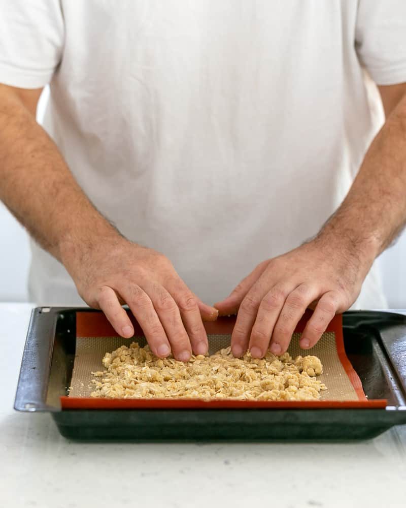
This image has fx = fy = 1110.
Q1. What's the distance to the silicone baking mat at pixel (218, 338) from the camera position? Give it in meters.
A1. The depth is 1.353m.

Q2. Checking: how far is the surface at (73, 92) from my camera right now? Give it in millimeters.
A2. Approximately 1519mm.

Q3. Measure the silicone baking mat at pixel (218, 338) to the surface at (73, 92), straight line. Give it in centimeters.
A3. Looks like 41.3cm.

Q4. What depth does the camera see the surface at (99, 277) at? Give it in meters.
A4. 1.294m, roughly.

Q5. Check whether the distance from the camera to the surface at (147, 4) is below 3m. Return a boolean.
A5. true

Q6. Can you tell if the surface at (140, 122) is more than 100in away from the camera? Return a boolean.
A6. false

